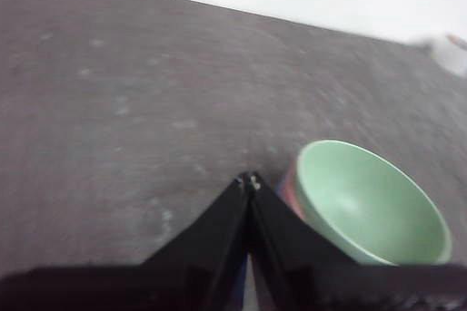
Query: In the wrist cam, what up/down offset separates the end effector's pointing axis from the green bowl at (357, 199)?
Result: Down: 189 mm.
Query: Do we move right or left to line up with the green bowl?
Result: Right.
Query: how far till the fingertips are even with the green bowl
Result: 275 mm.
